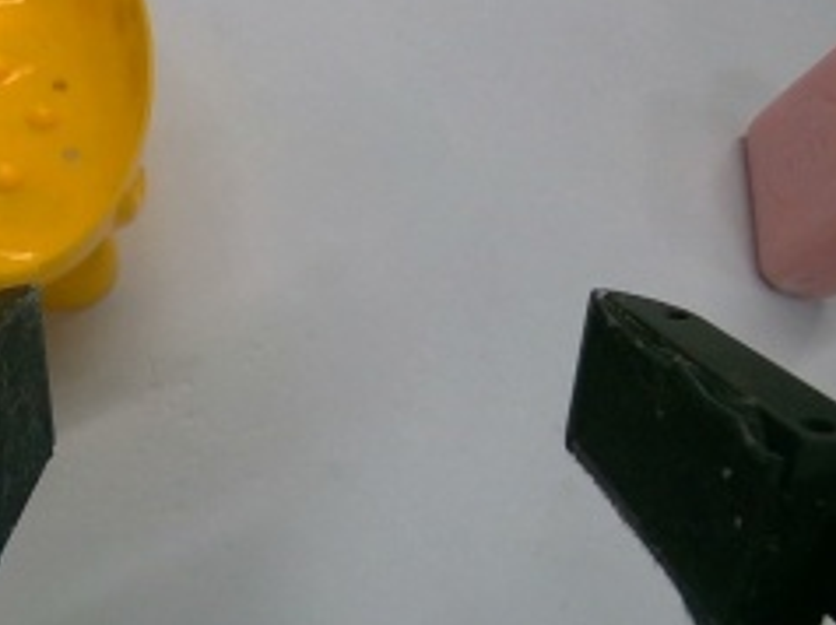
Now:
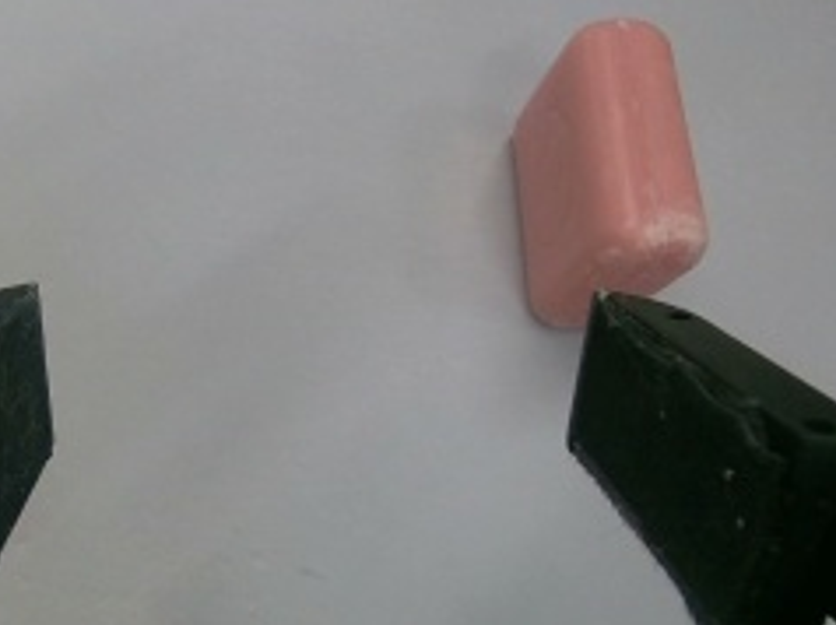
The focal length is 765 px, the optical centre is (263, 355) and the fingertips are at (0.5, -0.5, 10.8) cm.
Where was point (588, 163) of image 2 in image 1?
out of view
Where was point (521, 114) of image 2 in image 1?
[761, 113]
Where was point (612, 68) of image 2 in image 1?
out of view
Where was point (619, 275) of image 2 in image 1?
out of view
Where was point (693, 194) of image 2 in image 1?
out of view
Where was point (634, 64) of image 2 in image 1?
out of view
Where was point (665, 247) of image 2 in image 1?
out of view
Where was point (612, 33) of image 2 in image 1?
out of view
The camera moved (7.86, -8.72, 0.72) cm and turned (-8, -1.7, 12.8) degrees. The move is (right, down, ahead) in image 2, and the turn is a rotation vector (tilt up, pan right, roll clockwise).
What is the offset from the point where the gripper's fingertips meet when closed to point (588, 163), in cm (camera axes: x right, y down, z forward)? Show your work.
Same point in image 1: out of view, so can't triangulate
Depth by eye ≈ 20.3 cm
Right of the camera = (x - centre x) * depth / focal length = (588 - 263) * 20.3 / 765 = 8.6 cm
Down from the camera = (y - centre y) * depth / focal length = (163 - 355) * 20.3 / 765 = -5.1 cm
Offset = (right, down, depth) - fingertips = (8.6, -5.1, 20.3) - (0.5, -0.5, 10.8) = (8.1, -4.6, 9.5) cm
Between the fingers? no
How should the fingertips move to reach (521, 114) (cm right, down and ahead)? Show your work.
Same point in image 1: (761, 113)
Lens distortion: small
Without the rotation = (761, 113) rotated by (8, 1.7, -12.8) degrees = (745, -136)
Disparity in y = -136 - 114 = -250 px
Pixels from centre = -136 - 355 = -491 px
Depth = (focal length * move down - pixels from centre * move ahead) / disparity = (765 * (-8.72) - (-491) * 0.72) / (-250) = (-6670.8 - (-353.52)) / (-250) = -6317.28 / (-250) = 25.3 cm
Right of the camera = (x - centre x) * depth / focal length = (521 - 263) * 25.3 / 765 = 8.5 cm
Down from the camera = (y - centre y) * depth / focal length = (114 - 355) * 25.3 / 765 = -8.0 cm
Offset = (right, down, depth) - fingertips = (8.5, -8.0, 25.3) - (0.5, -0.5, 10.8) = (8.0, -7.5, 14.5) cm
Between the fingers? no
